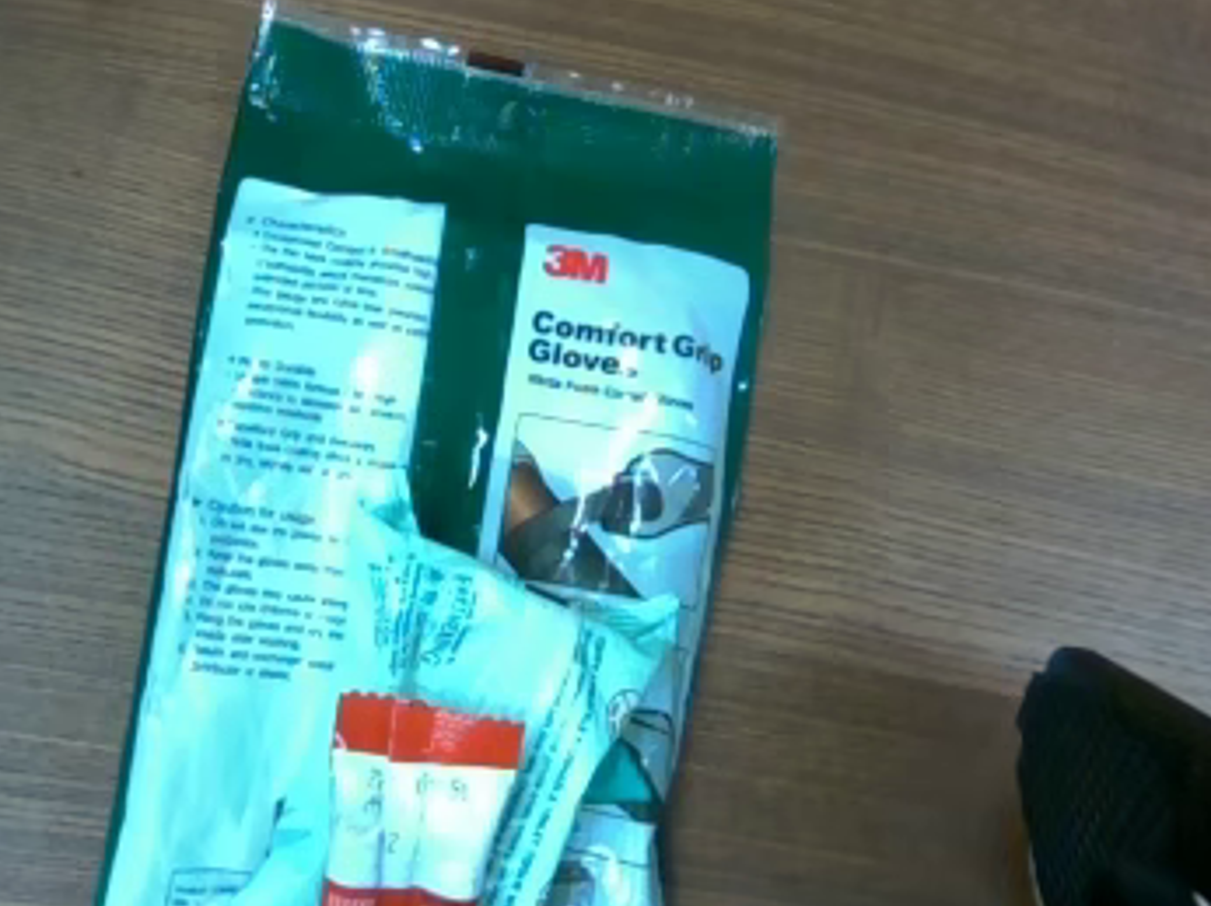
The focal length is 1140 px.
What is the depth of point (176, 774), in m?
0.246
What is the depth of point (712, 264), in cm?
28.5
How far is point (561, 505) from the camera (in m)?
0.265
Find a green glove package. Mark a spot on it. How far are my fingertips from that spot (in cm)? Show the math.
Where the fingertips would meet: pixel (436, 719), depth ≈ 9.5 cm
Green glove package: pixel (467, 407), depth ≈ 26.7 cm
Ahead = object depth - fingertip depth = 26.7 - 9.5 = 17.2 cm
Right of the fingertips ≈ 0.5 cm
Down from the fingertips ≈ -1.3 cm
Distance = sqrt(ahead^2 + right^2 + down^2) = sqrt(17.2^2 + 0.5^2 + (-1.3)^2) = 17.3 cm
